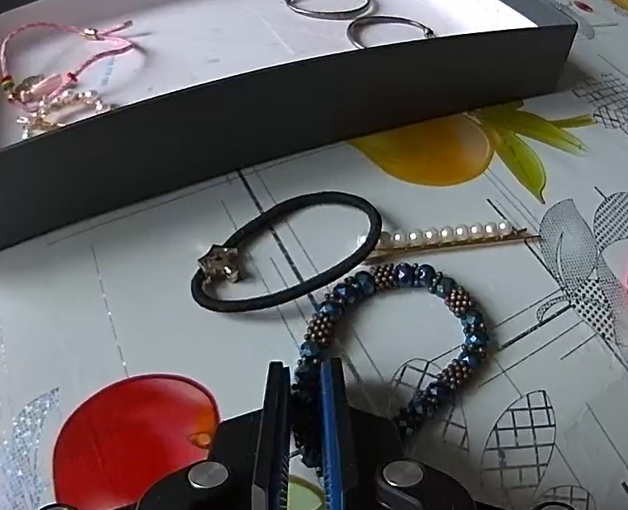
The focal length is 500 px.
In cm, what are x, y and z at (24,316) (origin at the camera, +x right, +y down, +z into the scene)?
(-9.2, 2.0, 13.9)

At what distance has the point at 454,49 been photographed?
0.175 m

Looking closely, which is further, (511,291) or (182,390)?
(511,291)

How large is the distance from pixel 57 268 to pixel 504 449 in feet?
0.487

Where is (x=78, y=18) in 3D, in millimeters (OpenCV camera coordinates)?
(-138, -139, 246)

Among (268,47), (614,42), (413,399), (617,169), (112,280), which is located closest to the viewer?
(413,399)

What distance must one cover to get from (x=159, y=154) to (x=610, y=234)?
0.554ft

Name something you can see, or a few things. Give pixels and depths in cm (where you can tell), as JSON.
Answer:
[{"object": "black box", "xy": [228, 135], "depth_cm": 16.4}, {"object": "pearl hair pin", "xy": [454, 235], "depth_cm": 16.1}, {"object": "pink cord bracelet", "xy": [65, 56]}, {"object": "black hair tie", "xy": [292, 248]}, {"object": "dark blue beaded bracelet", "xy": [460, 312]}]

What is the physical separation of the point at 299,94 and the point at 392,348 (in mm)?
89

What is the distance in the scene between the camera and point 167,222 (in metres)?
0.165

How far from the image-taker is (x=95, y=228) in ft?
0.530

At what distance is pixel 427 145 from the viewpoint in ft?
0.634

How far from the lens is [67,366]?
13.0cm

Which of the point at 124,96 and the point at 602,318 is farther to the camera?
the point at 124,96

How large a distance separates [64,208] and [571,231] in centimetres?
18.3

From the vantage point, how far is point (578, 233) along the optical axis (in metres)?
0.169

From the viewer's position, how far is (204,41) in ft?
0.768

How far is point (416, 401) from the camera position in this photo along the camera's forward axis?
0.126m
